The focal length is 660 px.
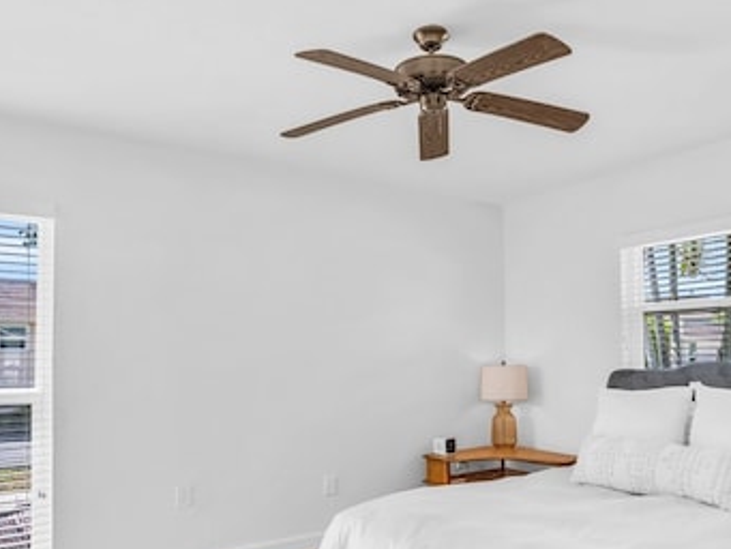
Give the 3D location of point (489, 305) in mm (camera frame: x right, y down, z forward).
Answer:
(979, 251, 5063)

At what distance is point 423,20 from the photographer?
2.41m

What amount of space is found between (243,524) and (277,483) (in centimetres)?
31

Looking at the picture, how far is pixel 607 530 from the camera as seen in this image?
229cm

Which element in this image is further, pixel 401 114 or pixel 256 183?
pixel 256 183

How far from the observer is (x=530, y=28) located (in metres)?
2.45

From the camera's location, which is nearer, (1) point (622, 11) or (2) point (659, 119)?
(1) point (622, 11)

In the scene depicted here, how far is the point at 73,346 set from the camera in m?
3.54

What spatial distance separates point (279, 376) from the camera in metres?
4.12

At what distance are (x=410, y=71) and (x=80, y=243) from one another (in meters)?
2.13

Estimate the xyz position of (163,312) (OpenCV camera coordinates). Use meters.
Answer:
(-1.12, 0.23, 3.80)

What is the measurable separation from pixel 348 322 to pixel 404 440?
3.07ft

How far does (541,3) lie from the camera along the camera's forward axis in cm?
228

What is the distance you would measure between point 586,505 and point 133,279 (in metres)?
2.63

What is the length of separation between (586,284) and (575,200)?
0.60 m

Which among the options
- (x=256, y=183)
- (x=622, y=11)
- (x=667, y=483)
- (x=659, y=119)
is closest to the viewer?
(x=622, y=11)

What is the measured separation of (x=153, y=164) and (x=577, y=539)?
2.98 metres

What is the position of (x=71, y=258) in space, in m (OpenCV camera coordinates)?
(-1.51, -0.07, 3.60)

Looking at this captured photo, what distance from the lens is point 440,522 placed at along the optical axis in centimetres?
245

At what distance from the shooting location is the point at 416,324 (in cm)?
472

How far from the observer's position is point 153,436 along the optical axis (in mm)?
3681

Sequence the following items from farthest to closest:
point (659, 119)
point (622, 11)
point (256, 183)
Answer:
point (256, 183), point (659, 119), point (622, 11)

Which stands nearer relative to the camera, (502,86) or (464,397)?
(502,86)
